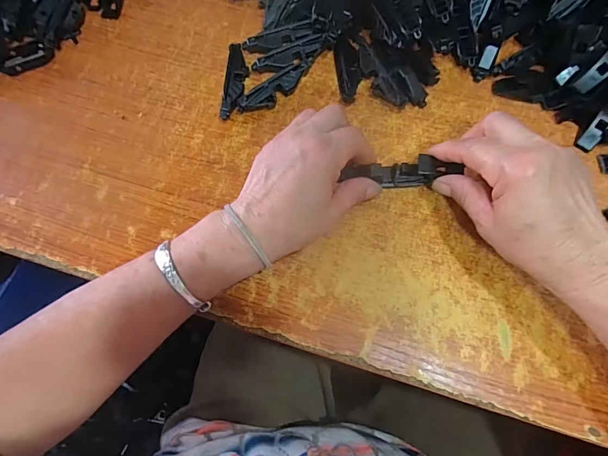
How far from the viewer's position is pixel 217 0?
16.27 inches

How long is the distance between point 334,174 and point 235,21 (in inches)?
9.47

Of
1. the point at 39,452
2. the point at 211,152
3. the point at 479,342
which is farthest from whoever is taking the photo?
the point at 211,152

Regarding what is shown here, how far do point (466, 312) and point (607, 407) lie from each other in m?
0.11

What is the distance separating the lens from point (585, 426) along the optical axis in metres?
0.27

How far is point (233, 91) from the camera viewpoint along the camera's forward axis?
1.163 ft

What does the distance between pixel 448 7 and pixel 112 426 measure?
32.79 inches

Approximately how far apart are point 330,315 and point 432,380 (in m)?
0.09

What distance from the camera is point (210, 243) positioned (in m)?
0.26

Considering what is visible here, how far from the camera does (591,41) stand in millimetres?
335

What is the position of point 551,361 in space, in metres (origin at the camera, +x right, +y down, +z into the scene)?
(0.184, 0.099, 0.282)

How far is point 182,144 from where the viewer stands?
0.35 m

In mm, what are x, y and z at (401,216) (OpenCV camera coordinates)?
(83, -9, 324)

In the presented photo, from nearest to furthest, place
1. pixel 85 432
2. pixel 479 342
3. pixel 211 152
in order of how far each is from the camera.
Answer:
pixel 479 342
pixel 211 152
pixel 85 432

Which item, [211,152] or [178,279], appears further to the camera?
[211,152]

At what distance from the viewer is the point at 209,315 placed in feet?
0.98

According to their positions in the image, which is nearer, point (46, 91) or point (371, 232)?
point (371, 232)

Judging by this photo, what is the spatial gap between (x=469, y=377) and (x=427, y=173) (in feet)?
0.52

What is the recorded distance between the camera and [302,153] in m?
0.26

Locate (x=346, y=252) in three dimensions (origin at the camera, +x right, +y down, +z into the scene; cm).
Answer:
(3.5, 2.0, 31.4)

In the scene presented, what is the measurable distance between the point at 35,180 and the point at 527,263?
0.40 m

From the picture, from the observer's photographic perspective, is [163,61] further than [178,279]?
Yes

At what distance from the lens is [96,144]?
0.35 metres
